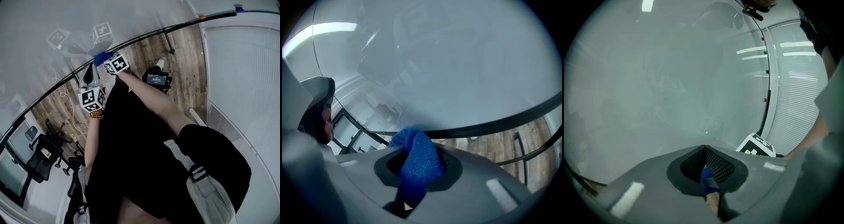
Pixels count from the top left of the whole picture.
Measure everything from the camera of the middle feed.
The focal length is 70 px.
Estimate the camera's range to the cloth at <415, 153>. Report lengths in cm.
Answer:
Approximately 6.9 centimetres.
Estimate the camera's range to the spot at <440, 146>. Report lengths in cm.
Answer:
Approximately 8.6 centimetres.
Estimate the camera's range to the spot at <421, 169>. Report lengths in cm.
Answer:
Approximately 5.5 centimetres.
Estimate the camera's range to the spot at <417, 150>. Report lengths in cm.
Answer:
Approximately 7.1 centimetres.
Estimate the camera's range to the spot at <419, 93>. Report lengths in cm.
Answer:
Approximately 6.9 centimetres.
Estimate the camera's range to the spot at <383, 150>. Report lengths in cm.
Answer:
Approximately 6.8 centimetres.
